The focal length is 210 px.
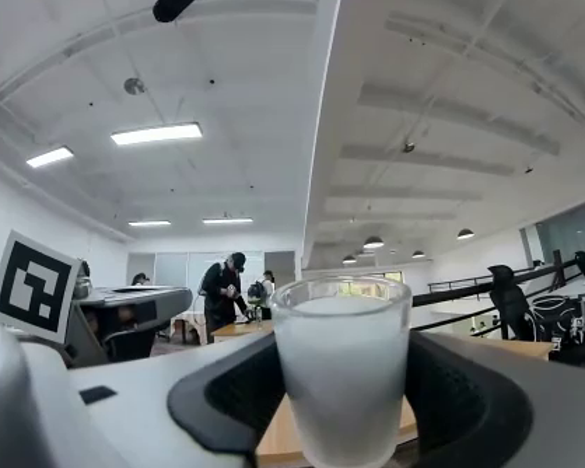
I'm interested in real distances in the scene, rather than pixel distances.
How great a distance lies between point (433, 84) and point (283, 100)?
211.8cm

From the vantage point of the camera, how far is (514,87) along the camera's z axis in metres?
1.620

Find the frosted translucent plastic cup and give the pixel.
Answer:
(343,372)

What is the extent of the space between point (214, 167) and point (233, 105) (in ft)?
5.869

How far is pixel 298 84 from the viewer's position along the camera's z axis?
249.6cm

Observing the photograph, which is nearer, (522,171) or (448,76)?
(448,76)

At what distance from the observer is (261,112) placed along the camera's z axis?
3.013 metres

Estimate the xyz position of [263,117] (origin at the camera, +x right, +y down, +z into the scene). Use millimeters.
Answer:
(-502, -1799, 3103)

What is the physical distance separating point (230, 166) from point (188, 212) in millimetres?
2816

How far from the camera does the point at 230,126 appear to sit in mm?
3318

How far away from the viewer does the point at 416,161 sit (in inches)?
150.40

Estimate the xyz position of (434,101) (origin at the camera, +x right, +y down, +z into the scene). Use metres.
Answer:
(1.988, -1.987, 2.332)

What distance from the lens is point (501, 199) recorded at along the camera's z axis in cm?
432.0

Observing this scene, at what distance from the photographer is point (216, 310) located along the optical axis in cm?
247.8

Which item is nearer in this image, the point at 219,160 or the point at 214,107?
the point at 214,107

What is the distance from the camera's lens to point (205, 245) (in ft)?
20.370

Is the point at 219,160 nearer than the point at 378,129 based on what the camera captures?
No

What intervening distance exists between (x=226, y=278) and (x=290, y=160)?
8.810 feet
